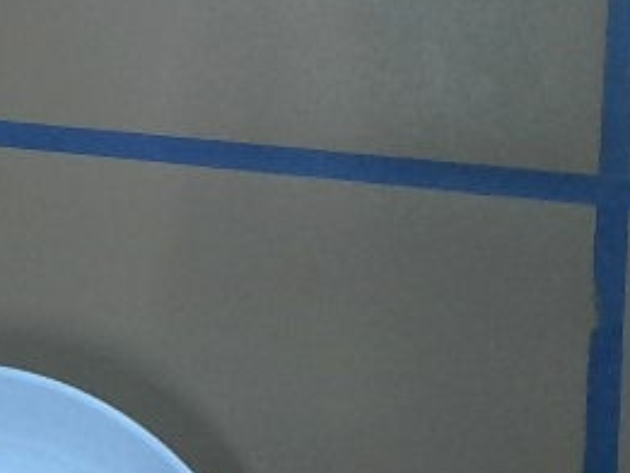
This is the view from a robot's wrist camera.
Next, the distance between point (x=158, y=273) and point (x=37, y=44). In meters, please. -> 0.099
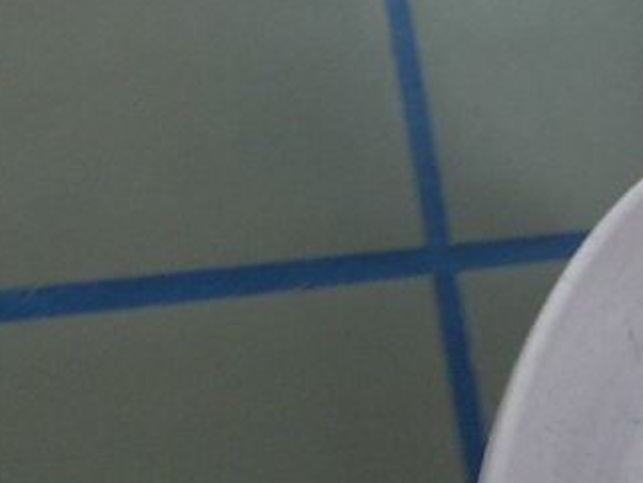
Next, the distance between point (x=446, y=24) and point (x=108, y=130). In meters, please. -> 0.139
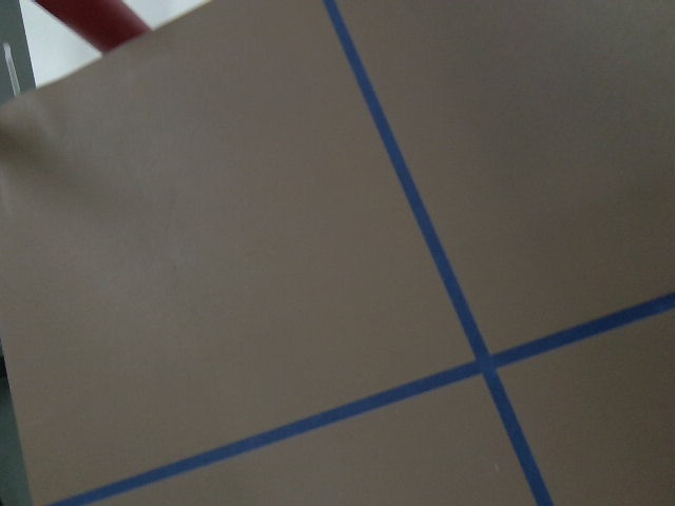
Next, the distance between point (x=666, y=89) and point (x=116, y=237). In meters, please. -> 0.461
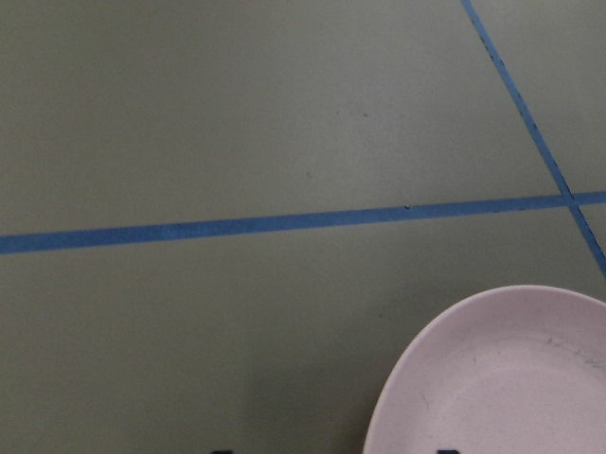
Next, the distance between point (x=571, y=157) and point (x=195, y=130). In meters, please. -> 0.287
